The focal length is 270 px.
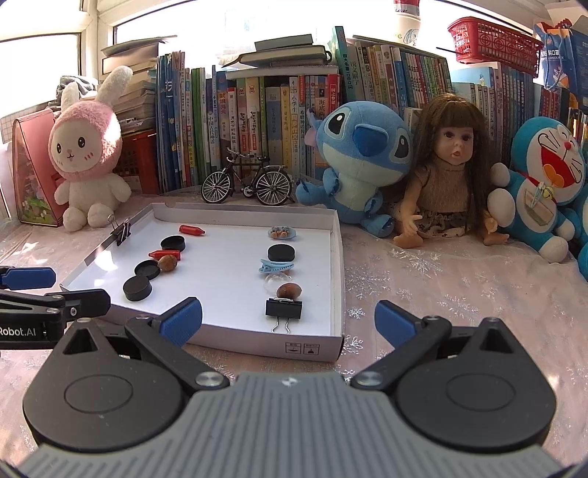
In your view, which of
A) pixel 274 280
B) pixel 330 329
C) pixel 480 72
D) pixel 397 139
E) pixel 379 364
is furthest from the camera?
pixel 480 72

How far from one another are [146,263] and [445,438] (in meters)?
0.348

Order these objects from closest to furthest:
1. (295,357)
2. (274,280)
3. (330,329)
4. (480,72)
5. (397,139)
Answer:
1. (295,357)
2. (330,329)
3. (274,280)
4. (397,139)
5. (480,72)

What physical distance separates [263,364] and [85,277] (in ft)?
0.791

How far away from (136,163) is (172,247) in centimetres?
28.2

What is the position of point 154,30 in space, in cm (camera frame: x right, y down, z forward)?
(-40.1, -60.1, 56.7)

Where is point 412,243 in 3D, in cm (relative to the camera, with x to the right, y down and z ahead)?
(16.9, 1.3, 35.4)

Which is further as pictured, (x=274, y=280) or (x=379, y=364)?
(x=274, y=280)

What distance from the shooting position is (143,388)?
0.157ft

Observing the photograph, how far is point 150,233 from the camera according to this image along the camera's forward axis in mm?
383

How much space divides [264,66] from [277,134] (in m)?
0.138

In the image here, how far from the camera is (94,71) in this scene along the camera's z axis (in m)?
0.601

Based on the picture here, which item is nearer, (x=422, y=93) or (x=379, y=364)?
(x=379, y=364)

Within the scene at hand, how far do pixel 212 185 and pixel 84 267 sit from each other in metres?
0.297

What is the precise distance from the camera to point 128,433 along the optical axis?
34mm

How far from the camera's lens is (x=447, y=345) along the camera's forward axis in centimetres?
7.5

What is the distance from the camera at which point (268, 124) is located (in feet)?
1.642

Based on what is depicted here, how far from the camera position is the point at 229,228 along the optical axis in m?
0.399

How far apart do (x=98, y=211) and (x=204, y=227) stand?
210 millimetres

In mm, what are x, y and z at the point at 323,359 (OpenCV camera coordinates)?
(27, 102, 206)

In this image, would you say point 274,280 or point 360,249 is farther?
point 360,249

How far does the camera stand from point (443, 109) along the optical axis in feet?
1.012

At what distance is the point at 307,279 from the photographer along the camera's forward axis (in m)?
0.301
